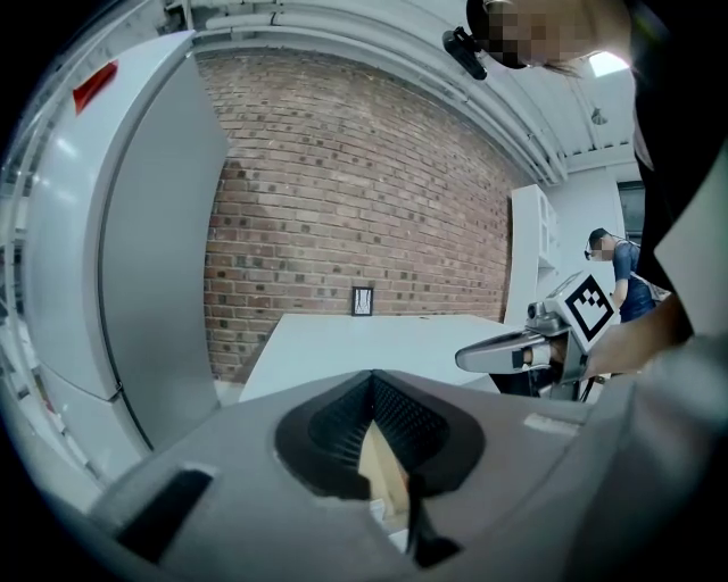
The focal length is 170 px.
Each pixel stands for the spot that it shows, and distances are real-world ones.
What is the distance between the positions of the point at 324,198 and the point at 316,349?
2.280 ft

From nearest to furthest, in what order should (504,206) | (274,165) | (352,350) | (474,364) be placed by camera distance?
(474,364) < (352,350) < (274,165) < (504,206)

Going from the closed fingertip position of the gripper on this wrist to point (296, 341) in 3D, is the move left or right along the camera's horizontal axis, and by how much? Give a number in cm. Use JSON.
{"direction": "left", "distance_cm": 23.9}

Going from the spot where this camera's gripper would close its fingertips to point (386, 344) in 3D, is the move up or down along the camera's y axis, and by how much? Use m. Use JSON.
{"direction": "down", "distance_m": 0.135}

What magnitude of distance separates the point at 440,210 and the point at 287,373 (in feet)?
3.871

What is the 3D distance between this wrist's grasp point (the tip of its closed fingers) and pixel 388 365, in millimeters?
348

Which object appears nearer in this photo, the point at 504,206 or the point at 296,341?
the point at 296,341

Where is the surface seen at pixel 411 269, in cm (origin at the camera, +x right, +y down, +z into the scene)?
(23.8, -11.2, 98.9)

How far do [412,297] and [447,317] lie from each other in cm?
28.9

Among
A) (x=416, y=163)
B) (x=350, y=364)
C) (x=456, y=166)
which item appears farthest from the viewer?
(x=456, y=166)

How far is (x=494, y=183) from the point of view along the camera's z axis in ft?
4.065

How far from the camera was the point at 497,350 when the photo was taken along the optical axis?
0.154m

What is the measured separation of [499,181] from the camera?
4.185ft

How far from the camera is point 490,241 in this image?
125.7cm

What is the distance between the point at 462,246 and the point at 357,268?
79.4 centimetres

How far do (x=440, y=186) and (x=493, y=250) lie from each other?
73.5 centimetres

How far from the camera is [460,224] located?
3.615 feet

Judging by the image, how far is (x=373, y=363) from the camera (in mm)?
430

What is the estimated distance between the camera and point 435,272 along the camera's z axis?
1057mm

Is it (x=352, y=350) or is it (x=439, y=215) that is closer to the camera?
(x=352, y=350)

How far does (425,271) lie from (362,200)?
0.557 m

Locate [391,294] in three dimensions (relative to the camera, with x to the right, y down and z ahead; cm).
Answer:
(11.9, 3.4, 96.0)

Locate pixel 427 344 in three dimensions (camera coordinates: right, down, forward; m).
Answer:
(0.203, 0.202, 0.584)

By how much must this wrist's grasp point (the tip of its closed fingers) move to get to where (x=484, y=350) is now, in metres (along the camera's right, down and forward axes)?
(0.119, 0.016, 0.056)

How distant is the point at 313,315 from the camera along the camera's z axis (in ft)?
2.628

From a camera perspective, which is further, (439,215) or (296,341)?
(439,215)

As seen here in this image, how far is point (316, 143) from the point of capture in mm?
711
